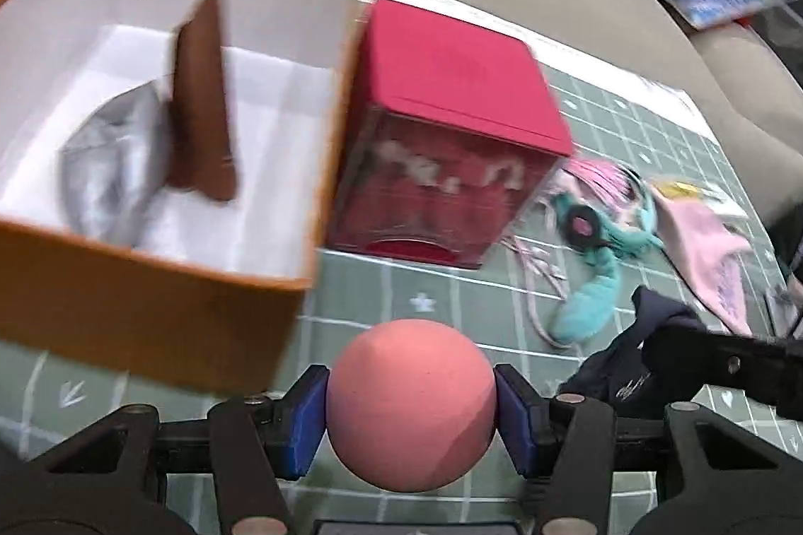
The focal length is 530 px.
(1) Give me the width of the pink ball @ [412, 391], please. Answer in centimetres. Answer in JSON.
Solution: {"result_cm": 4.0}
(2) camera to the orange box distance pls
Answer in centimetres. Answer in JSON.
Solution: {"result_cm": 24.3}
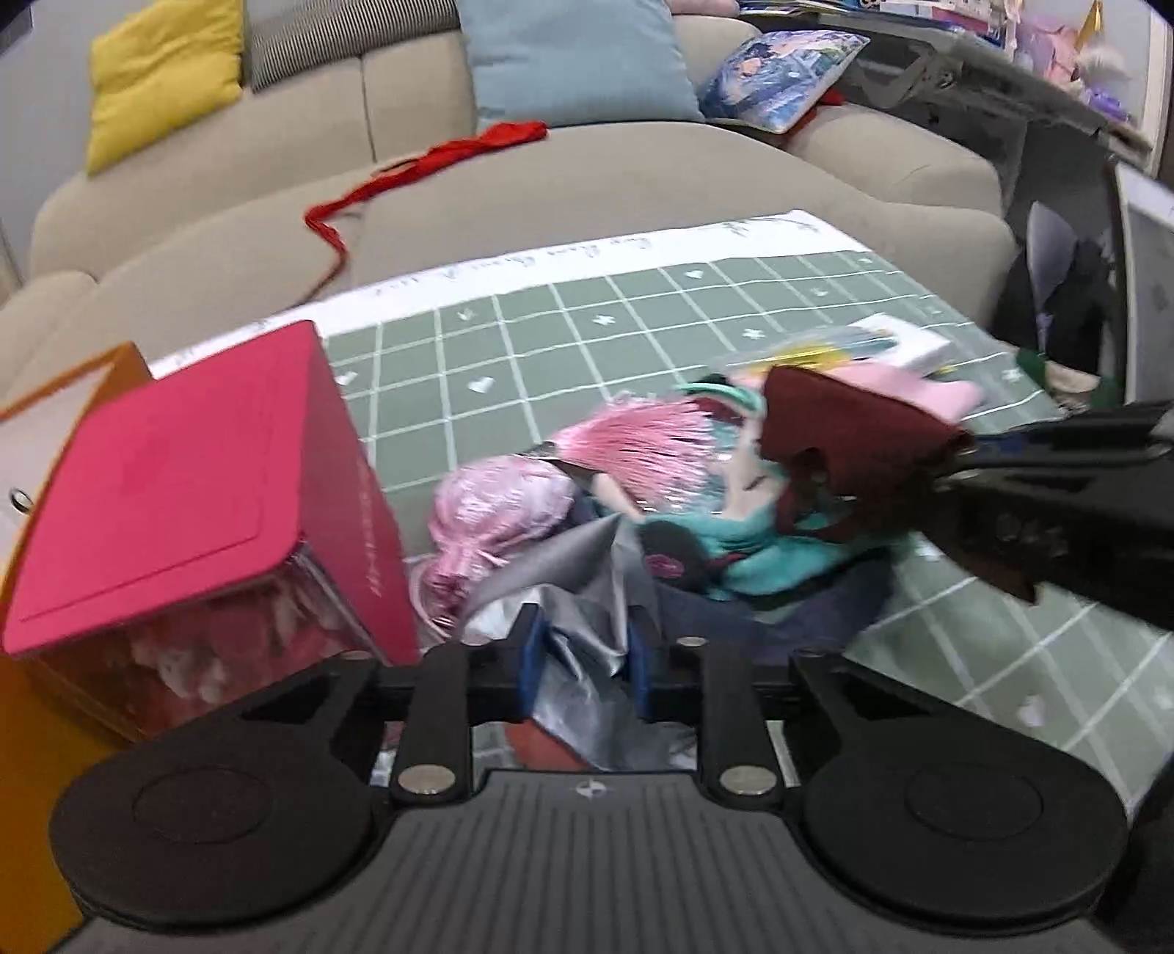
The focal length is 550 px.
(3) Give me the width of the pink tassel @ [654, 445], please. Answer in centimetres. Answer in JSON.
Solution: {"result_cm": 7.3}
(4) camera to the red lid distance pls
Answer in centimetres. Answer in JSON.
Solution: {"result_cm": 11.6}
